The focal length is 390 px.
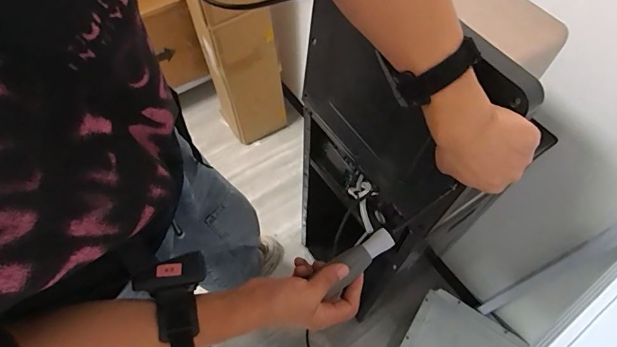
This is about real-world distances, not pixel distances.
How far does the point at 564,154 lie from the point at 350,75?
0.432 metres

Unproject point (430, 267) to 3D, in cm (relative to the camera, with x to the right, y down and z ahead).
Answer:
(39.8, 30.9, 127.9)

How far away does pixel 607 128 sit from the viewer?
625mm

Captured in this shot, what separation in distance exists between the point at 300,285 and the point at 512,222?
2.250 feet

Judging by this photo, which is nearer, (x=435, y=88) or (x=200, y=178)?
(x=435, y=88)

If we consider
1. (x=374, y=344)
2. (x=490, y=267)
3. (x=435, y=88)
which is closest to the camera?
(x=435, y=88)

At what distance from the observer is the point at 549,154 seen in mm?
728

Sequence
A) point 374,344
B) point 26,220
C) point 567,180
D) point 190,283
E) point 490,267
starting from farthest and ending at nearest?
point 374,344
point 490,267
point 567,180
point 190,283
point 26,220

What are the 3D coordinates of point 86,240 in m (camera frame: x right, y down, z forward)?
(-0.164, 0.049, 0.287)

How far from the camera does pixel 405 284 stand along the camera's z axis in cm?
128.5

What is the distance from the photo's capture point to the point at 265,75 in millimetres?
1288

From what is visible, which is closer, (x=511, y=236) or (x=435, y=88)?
(x=435, y=88)

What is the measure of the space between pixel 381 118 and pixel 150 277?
36.4 cm

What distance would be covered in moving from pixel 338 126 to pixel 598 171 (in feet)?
1.473

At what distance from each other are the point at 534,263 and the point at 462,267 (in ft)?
0.857

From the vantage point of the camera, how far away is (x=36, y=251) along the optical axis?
0.254m

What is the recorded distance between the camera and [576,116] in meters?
0.650

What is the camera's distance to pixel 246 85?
1.280 metres

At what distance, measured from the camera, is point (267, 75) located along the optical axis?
4.237 ft

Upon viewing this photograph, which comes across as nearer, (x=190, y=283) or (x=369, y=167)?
(x=190, y=283)

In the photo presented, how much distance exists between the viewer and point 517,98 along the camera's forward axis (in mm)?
361

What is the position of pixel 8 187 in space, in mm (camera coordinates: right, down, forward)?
(-171, 8, 222)

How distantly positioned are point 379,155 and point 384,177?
0.037 meters
